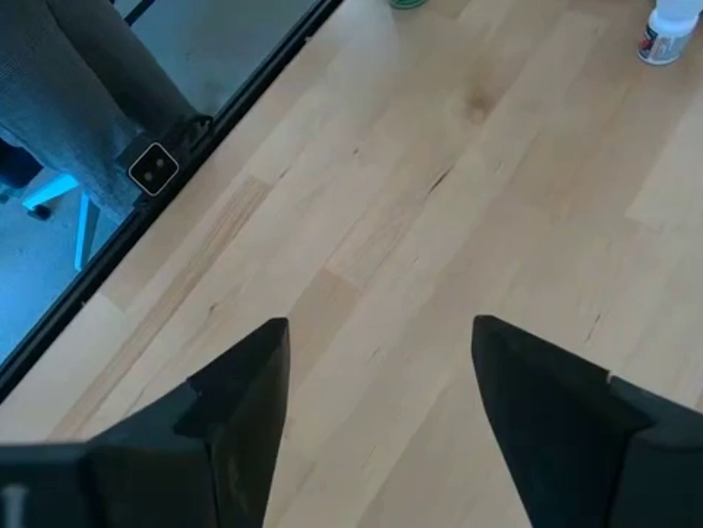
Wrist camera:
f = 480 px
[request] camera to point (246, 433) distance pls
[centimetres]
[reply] 7.1 centimetres
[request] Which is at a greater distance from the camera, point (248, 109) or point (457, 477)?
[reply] point (248, 109)
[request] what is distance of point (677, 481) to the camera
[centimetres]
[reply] 5.2 centimetres
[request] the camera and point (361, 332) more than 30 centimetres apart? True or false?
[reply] true
